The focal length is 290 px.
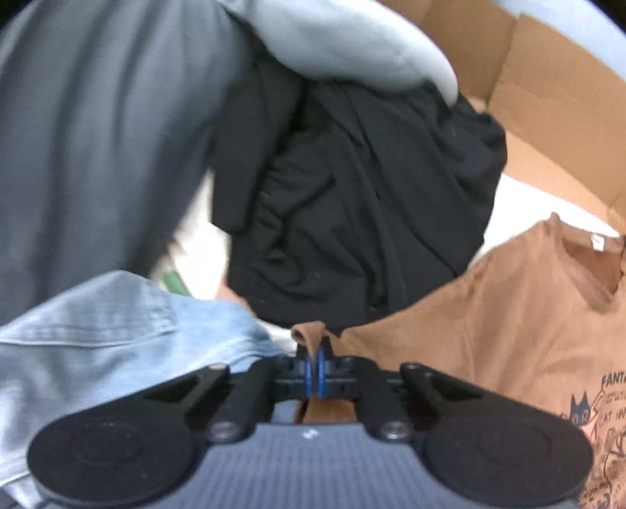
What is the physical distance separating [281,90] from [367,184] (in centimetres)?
11.0

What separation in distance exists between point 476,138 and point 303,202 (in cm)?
17.0

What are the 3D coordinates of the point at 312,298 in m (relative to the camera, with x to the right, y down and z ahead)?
(0.001, 0.023, 0.227)

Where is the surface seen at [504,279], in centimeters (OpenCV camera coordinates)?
(17.2, 0.9, 21.3)

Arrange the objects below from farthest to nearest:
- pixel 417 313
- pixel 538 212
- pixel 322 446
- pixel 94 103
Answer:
pixel 538 212 → pixel 417 313 → pixel 94 103 → pixel 322 446

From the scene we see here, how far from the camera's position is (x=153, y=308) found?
0.178 m

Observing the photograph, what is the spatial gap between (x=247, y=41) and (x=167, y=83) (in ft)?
0.295

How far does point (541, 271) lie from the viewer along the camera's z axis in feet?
0.718

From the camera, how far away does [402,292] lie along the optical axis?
21.2 cm

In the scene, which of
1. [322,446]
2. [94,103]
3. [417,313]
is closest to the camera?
[322,446]

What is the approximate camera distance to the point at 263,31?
0.529 ft

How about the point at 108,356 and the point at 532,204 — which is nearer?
the point at 108,356

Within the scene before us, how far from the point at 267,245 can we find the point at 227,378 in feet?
0.476

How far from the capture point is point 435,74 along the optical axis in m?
0.187

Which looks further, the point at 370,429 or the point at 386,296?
the point at 386,296

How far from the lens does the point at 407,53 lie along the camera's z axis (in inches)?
6.55

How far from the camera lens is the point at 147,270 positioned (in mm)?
225

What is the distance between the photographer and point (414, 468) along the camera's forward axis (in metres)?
0.043

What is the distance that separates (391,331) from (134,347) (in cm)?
18.2

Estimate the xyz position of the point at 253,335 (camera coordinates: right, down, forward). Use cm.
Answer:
(-3.5, 3.9, 16.7)

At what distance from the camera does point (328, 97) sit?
205mm

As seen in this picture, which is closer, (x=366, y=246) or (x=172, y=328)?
(x=172, y=328)

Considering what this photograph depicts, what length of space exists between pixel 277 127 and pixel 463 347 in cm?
23.1
